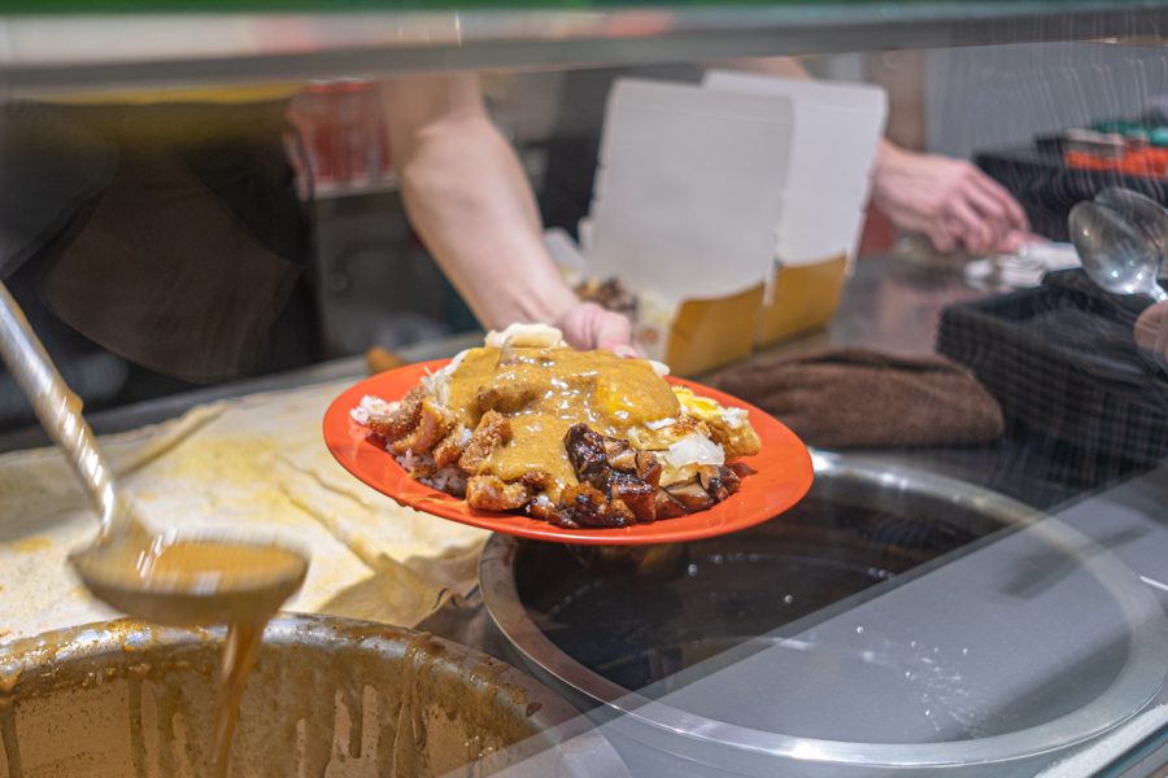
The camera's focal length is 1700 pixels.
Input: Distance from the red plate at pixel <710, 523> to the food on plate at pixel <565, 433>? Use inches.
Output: 3.3 inches
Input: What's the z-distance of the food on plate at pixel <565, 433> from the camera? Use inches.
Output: 32.4 inches
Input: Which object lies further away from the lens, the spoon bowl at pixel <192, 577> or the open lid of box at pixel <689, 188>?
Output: the open lid of box
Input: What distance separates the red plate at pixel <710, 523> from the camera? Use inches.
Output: 31.4 inches
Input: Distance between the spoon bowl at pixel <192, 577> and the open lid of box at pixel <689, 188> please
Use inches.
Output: 27.4 inches
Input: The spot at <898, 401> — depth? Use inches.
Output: 42.2 inches
